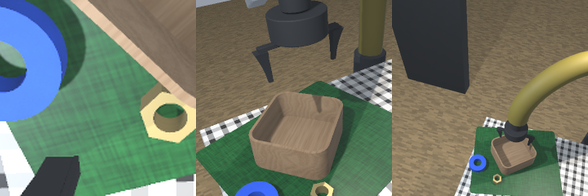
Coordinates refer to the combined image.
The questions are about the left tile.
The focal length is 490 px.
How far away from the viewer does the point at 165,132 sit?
0.293 metres

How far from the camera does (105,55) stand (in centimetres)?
29.1

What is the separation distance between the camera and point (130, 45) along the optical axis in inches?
8.58

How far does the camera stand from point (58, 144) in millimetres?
326

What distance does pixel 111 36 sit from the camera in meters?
0.217

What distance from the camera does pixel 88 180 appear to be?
0.338 metres

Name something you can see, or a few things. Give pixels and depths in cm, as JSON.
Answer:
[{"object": "nut", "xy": [167, 124], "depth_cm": 30.0}]

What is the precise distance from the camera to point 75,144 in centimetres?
32.4

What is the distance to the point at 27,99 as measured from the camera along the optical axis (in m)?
0.290
